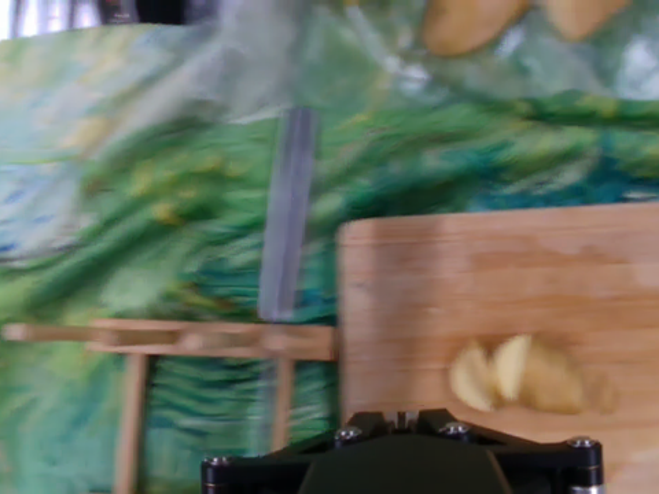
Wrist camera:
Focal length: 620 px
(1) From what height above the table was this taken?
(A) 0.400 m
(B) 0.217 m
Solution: A
